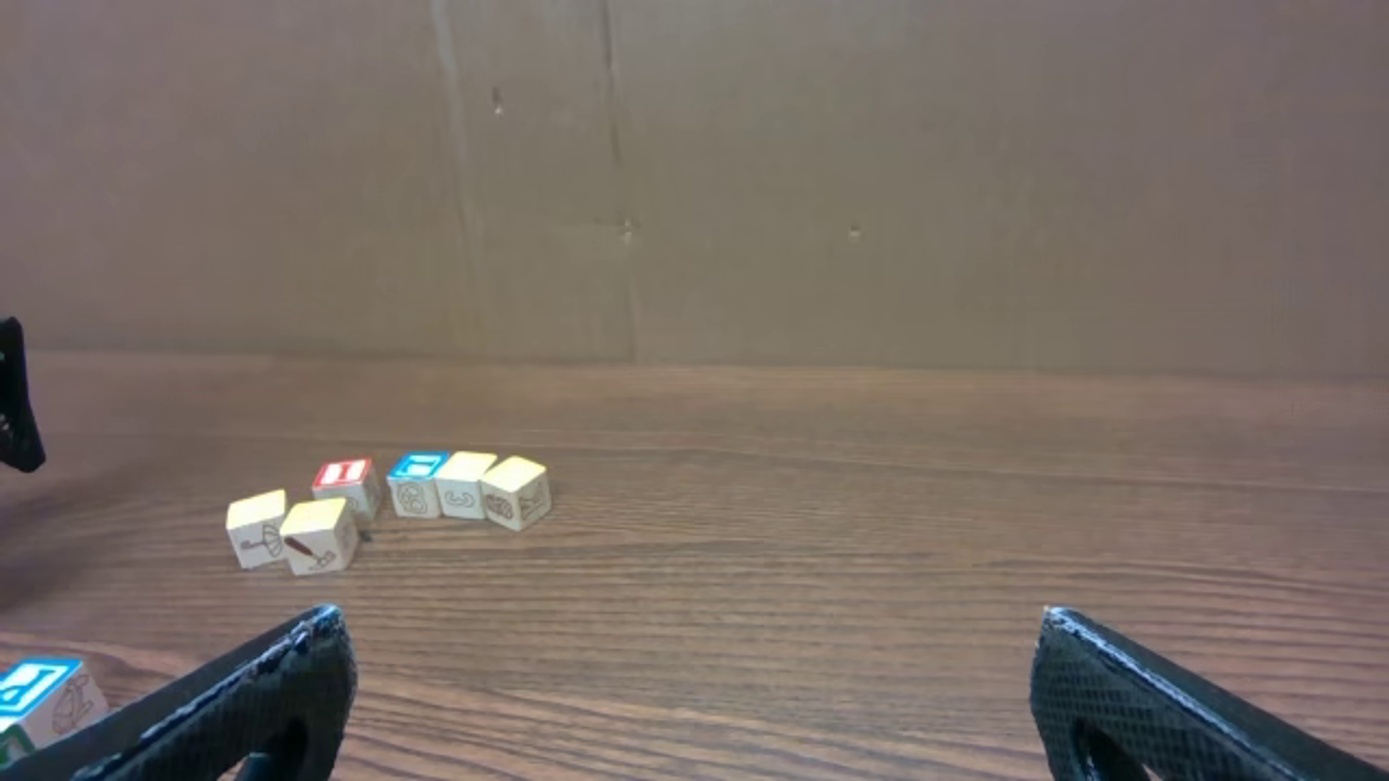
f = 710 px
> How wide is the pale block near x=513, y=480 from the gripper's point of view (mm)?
37 mm
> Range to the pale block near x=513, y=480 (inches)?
16.8 in
